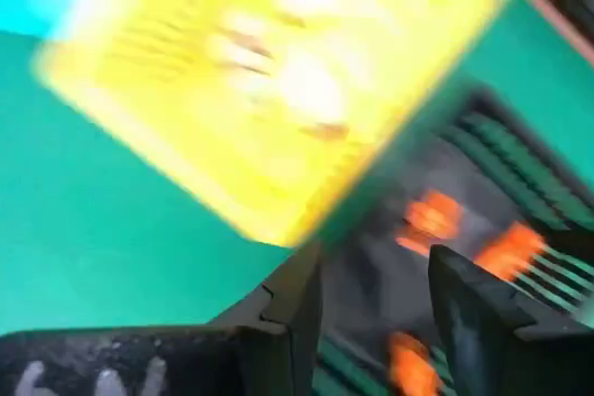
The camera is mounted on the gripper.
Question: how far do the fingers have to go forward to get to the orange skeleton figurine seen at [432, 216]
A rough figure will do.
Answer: 8 cm

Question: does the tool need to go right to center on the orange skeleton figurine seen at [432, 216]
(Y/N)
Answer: Y

